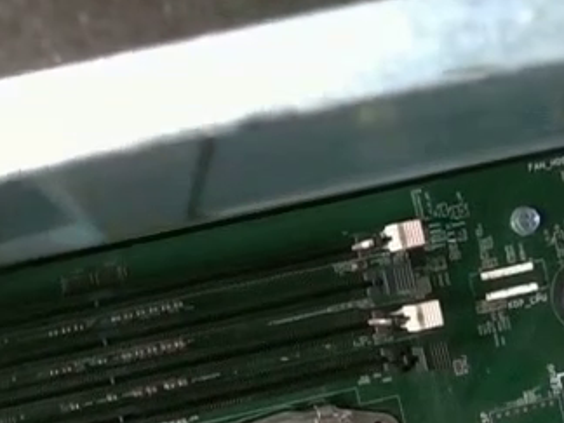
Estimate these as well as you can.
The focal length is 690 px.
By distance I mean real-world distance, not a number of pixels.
Q1. Find the distance between the spot at (x=563, y=394) and the spot at (x=561, y=157).
A1. Somewhere around 6.6 cm.

Q2. What's the spatial distance between the spot at (x=150, y=420) and the spot at (x=216, y=166)?
A2. I get 9.0 cm.

Q3. Which is further into the scene, the spot at (x=561, y=157) or the spot at (x=216, y=166)?
A3. The spot at (x=561, y=157) lies farther out.

Q4. How far off is the spot at (x=517, y=244) from whoever took this picture?
A4. 20.0 cm, roughly.

Q5. Now determine: the spot at (x=500, y=9) or the spot at (x=462, y=248), which is farther from the camera?
A5. The spot at (x=462, y=248) is the farther one.

Q6. the depth at the spot at (x=150, y=420)?
A6. I'd estimate 17.4 cm.

